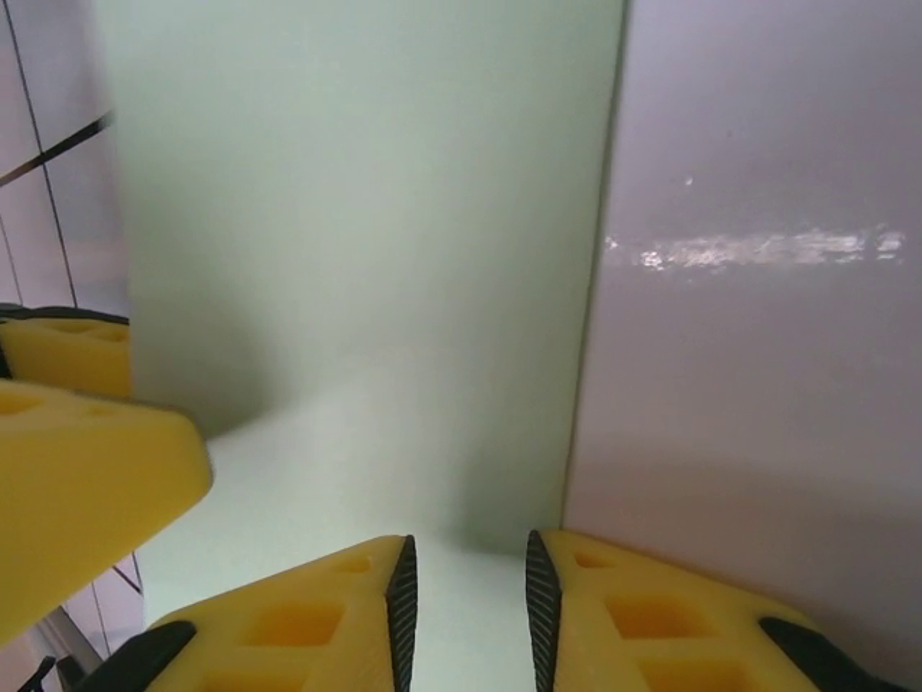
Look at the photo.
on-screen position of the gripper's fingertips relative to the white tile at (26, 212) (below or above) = below
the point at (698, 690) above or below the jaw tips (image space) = below
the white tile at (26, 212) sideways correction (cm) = left by 20.5
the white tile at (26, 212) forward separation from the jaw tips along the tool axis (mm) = 195
